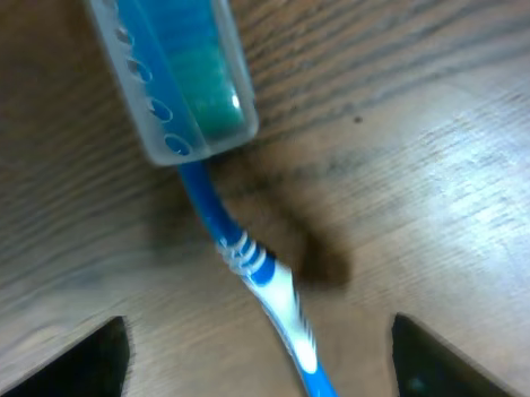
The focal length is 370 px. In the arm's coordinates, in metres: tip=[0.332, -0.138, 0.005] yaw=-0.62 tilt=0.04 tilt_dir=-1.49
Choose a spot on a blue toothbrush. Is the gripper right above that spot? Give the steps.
Blue toothbrush: pixel (170, 39)
Spot straight below the gripper: (249, 298)
Gap right in the picture: about -0.014 m
Gap up in the picture: about 0.071 m
Picture right, in the arm's axes = (cos(yaw), sin(yaw)) = (cos(-0.62), sin(-0.62)) = (0.814, -0.581)
Picture up, in the arm's axes = (-sin(yaw), cos(yaw)) = (0.581, 0.814)
Move = gap right * picture right + gap up * picture up = -0.014 * (0.814, -0.581) + 0.071 * (0.581, 0.814) = (0.030, 0.066) m
New position = tip + move = (0.332, -0.138) + (0.030, 0.066) = (0.362, -0.072) m
Distance to move = sqrt(0.030^2 + 0.066^2) = 0.072 m
Lined up (within 0.02 m)? 0.072 >= 0.02, so no
